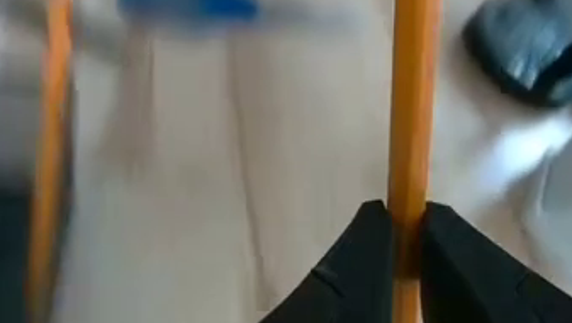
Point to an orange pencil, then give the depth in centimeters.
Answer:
[414, 38], 8.6 centimeters

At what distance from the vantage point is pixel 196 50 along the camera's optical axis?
0.390m

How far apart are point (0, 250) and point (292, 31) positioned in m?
0.246

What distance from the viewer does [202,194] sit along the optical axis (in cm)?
33.9

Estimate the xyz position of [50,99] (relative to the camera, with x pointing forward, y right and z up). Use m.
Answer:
(0.339, -0.134, 0.036)

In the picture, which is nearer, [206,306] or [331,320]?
[331,320]

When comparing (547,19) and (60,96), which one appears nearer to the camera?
(60,96)

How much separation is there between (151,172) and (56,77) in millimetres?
82

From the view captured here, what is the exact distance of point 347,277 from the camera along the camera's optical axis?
2.90 inches

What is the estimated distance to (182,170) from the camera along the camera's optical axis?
0.342 meters

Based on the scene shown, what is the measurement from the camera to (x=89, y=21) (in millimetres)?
375

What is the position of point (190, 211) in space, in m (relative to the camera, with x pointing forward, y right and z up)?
(0.330, -0.053, -0.028)

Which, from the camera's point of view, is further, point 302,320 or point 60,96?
point 60,96

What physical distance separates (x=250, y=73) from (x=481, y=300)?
0.342 meters

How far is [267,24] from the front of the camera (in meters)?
0.424

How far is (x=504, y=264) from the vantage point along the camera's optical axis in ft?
0.246

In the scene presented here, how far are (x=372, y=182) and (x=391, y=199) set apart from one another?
28.5cm

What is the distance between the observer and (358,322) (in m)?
0.062
